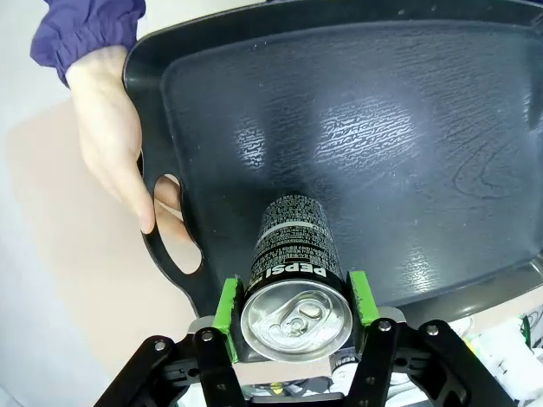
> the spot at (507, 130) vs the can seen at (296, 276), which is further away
the spot at (507, 130)
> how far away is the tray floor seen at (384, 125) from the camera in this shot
24.1 cm
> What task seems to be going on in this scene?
A gripper is moving a drink can at a black tray that a person is holding.
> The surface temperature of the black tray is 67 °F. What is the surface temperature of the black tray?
67 °F
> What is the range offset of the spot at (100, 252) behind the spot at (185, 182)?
20.9 cm
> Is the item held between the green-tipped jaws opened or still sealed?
still sealed
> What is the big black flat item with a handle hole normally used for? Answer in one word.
carrying
